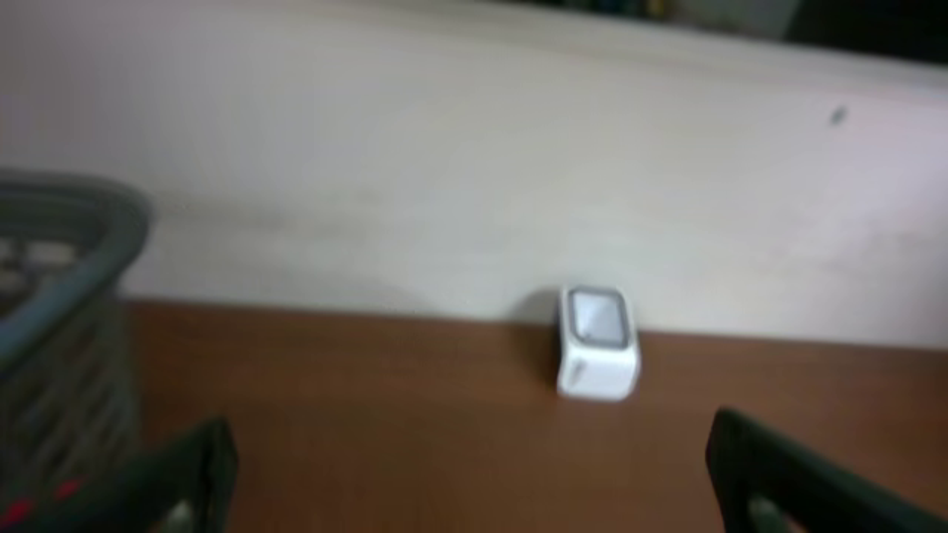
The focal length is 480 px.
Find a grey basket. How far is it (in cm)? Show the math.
Pixel: (74, 221)
Edges: (74, 176), (74, 478)
Size in pixels = 478 − 176 = 302 px
Physical size ≈ 16.8 cm
Distance = focal length × physical size ÷ size in pixels = 480 × 16.8 ÷ 302 = 26.7 cm
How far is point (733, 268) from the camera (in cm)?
66.0
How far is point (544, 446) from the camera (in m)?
0.514
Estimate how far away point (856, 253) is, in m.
0.658
